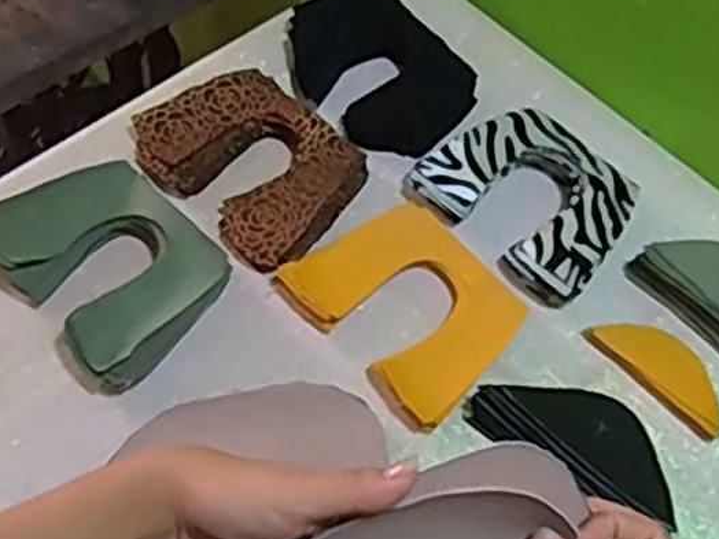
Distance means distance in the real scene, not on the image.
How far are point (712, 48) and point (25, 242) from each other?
551 mm

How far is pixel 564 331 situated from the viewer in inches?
27.91

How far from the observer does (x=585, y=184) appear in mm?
737

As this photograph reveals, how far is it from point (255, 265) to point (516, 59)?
0.338m

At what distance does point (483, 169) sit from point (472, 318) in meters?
0.127

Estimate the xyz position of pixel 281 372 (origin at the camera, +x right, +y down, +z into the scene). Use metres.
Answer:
(-0.057, 0.075, 0.671)

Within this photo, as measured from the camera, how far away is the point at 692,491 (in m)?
0.649

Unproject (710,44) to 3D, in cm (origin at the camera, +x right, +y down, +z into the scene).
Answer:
(27.8, -17.9, 74.8)

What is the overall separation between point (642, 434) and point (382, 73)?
0.382 metres

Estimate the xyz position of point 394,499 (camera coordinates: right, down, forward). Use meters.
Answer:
(0.013, 0.089, 0.355)

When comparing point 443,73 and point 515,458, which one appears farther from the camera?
point 443,73

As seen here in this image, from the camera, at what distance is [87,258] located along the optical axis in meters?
0.691

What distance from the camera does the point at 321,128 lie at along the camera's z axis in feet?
2.466

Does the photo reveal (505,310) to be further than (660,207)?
No

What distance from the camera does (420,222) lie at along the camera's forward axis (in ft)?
2.372

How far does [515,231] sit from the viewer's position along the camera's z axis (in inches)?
29.71

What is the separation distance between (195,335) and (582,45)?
1.449 ft

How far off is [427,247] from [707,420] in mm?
236

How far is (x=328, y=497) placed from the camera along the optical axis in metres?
0.355

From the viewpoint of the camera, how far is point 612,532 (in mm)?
378

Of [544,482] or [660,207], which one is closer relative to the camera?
[544,482]

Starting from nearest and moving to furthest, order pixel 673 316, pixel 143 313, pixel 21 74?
pixel 143 313 → pixel 673 316 → pixel 21 74

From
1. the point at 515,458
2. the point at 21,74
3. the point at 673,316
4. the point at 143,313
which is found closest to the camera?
the point at 515,458
